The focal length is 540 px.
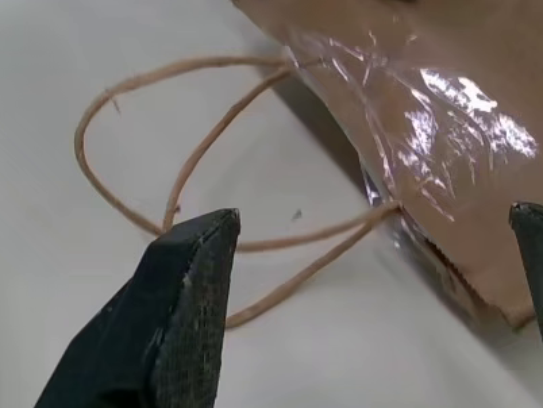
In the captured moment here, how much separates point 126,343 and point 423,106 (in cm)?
17.5

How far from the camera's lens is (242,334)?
197mm

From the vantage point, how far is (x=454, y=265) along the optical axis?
0.18 meters

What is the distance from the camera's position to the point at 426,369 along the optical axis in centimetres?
19.2

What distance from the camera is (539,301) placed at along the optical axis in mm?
88

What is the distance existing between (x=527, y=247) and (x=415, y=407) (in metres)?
0.11

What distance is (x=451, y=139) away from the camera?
0.663 feet

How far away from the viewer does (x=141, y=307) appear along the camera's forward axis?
70 mm

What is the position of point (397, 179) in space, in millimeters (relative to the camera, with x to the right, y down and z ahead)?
(48, -10, 201)

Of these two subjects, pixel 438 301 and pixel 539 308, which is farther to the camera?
pixel 438 301

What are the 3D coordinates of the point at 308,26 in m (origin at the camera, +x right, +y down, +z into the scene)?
(0.017, -0.080, 0.238)

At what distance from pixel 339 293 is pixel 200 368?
0.13m

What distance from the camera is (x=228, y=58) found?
0.907 ft

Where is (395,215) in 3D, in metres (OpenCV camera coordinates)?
(0.052, 0.005, 0.224)

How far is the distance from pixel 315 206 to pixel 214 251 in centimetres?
14.2

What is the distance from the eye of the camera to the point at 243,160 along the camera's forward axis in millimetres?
240

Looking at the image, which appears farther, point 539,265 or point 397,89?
point 397,89

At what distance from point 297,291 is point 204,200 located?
0.06 m

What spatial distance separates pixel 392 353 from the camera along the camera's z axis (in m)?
0.20
